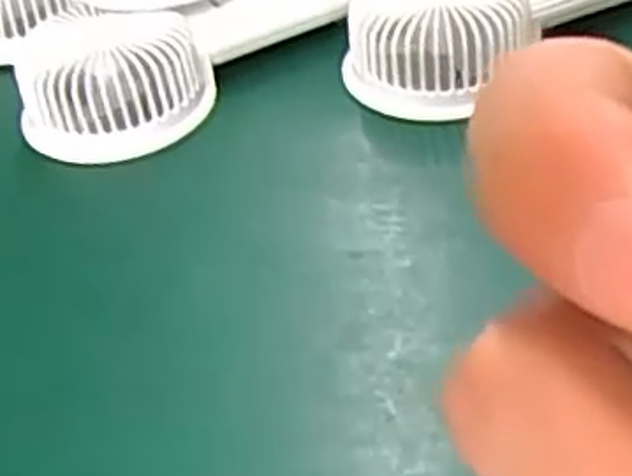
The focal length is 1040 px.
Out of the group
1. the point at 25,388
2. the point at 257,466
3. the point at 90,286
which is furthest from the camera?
the point at 90,286

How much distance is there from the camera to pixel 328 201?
1.406ft

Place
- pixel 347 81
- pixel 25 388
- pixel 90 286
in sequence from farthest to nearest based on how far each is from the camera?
pixel 347 81, pixel 90 286, pixel 25 388

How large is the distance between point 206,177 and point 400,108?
0.298ft

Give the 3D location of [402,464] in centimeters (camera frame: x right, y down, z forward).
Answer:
(2.7, 7.1, 32.5)

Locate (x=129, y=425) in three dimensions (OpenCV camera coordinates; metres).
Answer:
(-0.062, 0.062, 0.347)

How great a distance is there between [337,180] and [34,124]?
14.2 cm

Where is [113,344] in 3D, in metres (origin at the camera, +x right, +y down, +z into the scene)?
(-0.074, 0.039, 0.384)

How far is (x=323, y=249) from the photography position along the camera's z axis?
0.409 metres

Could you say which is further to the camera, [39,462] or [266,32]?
[266,32]

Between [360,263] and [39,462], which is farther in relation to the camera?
[360,263]

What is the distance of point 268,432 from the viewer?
343 mm

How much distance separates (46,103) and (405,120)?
0.157 m

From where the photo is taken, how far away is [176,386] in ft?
1.183

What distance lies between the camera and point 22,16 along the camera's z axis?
53.1 centimetres

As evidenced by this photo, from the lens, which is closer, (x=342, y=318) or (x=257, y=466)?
(x=257, y=466)

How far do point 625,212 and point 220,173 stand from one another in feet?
1.211

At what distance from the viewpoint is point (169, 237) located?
428 millimetres

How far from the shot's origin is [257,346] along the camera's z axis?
372mm

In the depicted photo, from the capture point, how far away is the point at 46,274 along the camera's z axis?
1.370 ft

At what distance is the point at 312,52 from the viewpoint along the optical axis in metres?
0.511

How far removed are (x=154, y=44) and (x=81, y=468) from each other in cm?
21.5

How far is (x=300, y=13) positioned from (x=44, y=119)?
0.132 meters
